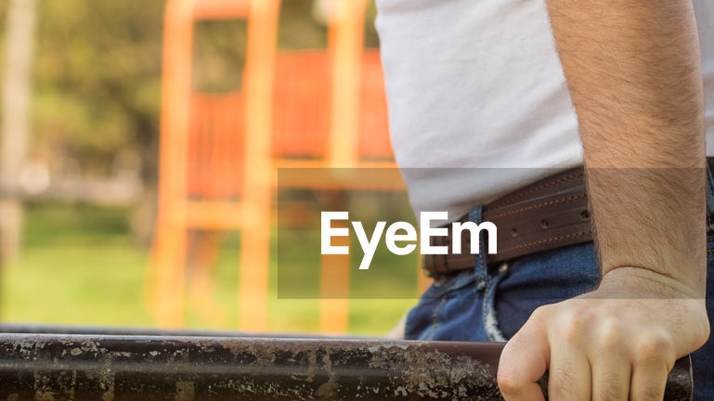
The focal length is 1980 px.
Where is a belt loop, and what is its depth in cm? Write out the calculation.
Pixel: (481, 251)
Endpoints: (477, 206), (483, 289)
Size in the image = √((483 - 477)² + (289 - 206)²) = 83 px
True size ≈ 5.6 cm
Depth = focal length · true size / size in the image = 1980 · 5.6 / 83 = 133.6 cm
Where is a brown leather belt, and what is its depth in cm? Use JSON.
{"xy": [571, 214], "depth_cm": 128.5}
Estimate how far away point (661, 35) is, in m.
1.18
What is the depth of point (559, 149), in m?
1.30
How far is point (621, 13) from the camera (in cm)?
117.7
